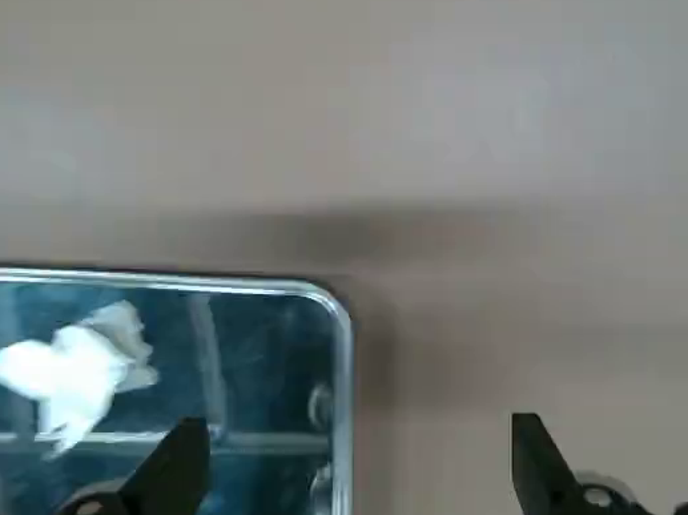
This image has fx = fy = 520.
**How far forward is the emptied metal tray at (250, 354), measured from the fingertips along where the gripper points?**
122 millimeters.

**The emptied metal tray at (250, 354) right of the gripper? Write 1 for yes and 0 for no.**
0

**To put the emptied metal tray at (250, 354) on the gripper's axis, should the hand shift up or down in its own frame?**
Down.

